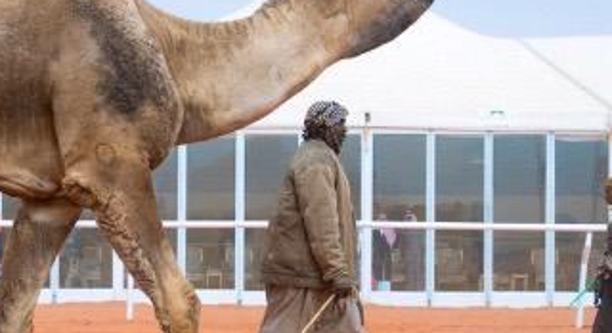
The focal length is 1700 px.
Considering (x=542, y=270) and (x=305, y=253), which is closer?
(x=305, y=253)

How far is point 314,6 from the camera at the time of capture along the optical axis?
810 cm

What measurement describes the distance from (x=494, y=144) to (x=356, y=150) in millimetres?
2196

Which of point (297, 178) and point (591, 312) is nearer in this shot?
point (297, 178)

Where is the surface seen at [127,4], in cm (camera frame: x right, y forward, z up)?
(-80, 752, 72)

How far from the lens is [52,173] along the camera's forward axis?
7.50m

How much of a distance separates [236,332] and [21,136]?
1223cm

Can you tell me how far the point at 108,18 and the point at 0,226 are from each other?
47.7 ft

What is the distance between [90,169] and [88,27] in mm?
625

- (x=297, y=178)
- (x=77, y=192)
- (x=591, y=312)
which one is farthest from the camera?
(x=591, y=312)

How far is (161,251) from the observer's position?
24.4 ft

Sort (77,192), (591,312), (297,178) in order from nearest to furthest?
(77,192) → (297,178) → (591,312)

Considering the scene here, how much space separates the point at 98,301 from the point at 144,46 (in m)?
19.1

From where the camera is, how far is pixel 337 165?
10669mm

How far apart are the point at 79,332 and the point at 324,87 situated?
8.92 metres

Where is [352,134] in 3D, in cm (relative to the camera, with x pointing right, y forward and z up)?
(73, 2657, 49)

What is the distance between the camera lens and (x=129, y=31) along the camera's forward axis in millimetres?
7422

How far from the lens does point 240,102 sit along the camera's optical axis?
7.90 metres

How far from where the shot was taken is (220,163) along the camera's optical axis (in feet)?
88.6

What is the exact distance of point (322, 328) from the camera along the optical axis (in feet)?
35.0

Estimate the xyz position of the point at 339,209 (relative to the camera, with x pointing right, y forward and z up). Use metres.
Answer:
(0.21, 10.67, -0.27)

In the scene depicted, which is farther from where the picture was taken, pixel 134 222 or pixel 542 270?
pixel 542 270

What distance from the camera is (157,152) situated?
24.8 ft
